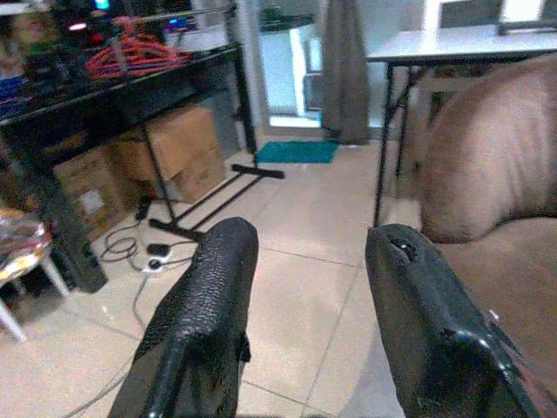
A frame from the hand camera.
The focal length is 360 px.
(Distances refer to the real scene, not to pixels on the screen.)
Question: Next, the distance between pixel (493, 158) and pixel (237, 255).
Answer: 811 mm

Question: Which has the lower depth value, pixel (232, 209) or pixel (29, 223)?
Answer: pixel (29, 223)

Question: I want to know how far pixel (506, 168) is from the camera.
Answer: 757 mm

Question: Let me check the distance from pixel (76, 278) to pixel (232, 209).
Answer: 683 mm

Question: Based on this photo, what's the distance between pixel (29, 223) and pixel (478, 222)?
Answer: 1241 mm

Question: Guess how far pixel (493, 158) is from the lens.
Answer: 739 mm

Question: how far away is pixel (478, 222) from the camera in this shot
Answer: 755 mm

